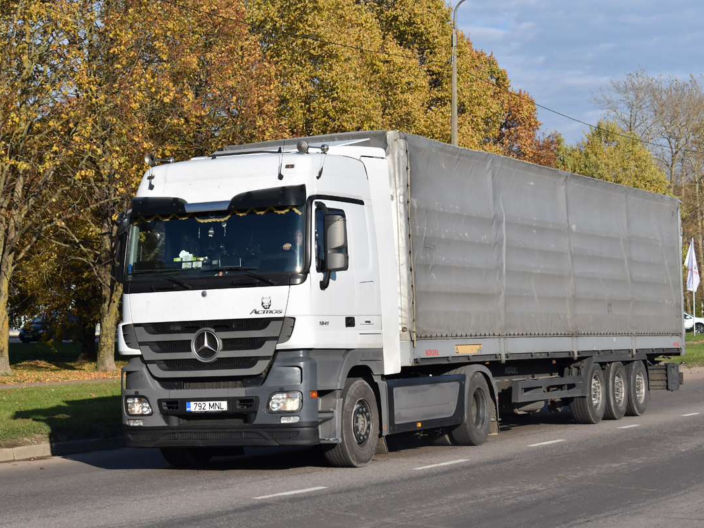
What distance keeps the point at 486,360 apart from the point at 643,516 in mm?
5382

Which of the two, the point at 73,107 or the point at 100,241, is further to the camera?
the point at 100,241

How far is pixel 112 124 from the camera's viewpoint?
25.9 m

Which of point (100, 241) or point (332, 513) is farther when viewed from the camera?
point (100, 241)

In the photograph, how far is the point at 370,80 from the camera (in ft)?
122

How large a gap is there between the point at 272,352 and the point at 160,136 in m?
18.9

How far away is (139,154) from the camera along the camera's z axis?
26240mm

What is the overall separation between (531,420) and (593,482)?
778 cm

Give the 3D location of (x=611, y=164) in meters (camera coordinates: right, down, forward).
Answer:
(14.45, -5.56, 57.25)

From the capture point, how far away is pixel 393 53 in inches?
1488

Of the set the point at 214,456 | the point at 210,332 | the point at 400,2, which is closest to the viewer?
the point at 210,332

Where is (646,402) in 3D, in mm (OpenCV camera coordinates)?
(5315, 2503, 18557)

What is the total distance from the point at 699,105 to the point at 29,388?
181 feet

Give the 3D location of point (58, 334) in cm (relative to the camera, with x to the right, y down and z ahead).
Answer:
(-970, 232, 3398)

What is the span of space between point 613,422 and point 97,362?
58.8 feet

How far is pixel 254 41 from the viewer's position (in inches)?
1180

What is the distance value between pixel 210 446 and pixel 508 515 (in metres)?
3.66

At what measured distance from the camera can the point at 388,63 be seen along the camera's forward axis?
38003mm

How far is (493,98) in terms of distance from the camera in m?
57.0

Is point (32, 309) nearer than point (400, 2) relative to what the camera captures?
Yes

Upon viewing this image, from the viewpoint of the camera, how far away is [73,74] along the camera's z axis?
25.9 metres

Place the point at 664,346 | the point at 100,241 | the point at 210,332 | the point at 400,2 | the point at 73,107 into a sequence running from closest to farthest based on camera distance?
the point at 210,332, the point at 664,346, the point at 73,107, the point at 100,241, the point at 400,2

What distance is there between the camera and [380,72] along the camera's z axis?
3756 cm
